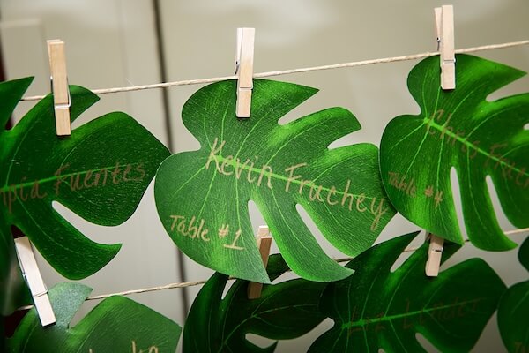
**Question:** Does the leaf-shaped escort card at column 269, row 184 measure less than 6.5 centimetres from side to side? Reply YES or NO.
**Answer:** NO.

**Question:** How long is the wooden clothespin at column 59, row 86 please, in cm?
**Answer:** Approximately 7.1 centimetres.

**Question:** Jaw opening for the wooden clothespin at column 59, row 86, in cm?
**Answer:** Approximately 1.2 centimetres.

